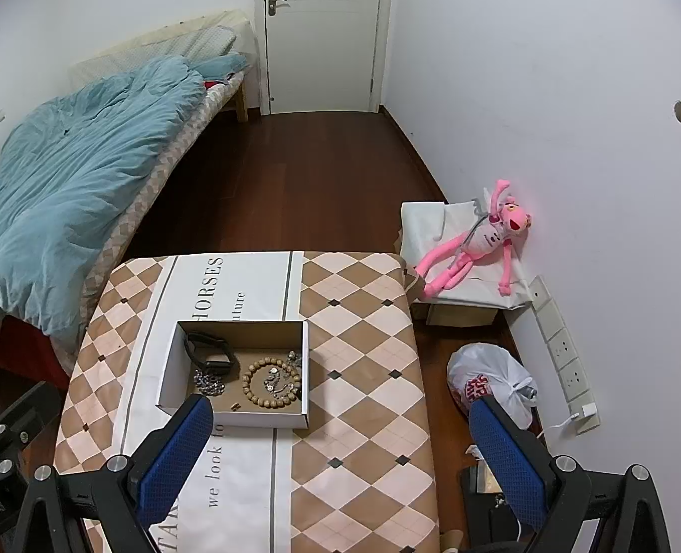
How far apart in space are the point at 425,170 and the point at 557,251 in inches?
40.73

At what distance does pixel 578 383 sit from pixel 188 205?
1.679 m

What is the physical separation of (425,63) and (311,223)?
1.064 m

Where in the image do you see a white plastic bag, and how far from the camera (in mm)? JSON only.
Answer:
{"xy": [488, 374], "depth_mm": 703}

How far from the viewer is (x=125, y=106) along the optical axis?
3.498 ft

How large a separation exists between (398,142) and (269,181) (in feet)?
3.085

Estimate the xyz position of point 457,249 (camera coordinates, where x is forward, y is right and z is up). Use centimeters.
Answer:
(85.9, 33.9, 8.3)

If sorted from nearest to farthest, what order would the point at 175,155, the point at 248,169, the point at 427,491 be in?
the point at 427,491 < the point at 175,155 < the point at 248,169

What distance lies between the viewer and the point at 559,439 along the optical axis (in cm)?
58.3

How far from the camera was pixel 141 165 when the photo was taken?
0.679 m

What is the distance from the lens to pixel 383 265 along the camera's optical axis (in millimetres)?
540

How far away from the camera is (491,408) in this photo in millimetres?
87

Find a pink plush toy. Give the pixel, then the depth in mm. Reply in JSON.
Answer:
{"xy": [473, 249], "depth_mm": 869}

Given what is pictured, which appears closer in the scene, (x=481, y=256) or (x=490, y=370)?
(x=490, y=370)

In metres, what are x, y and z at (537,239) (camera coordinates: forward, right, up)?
(0.737, 0.548, 0.116)

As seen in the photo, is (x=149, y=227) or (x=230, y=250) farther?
(x=149, y=227)

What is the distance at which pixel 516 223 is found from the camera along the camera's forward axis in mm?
733

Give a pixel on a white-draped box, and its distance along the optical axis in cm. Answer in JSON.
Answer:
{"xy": [463, 299], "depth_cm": 81.3}

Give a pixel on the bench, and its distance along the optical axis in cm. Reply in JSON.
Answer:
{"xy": [368, 369], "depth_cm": 40.9}

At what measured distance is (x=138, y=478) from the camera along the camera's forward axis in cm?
5.4

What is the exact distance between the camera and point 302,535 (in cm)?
26.0
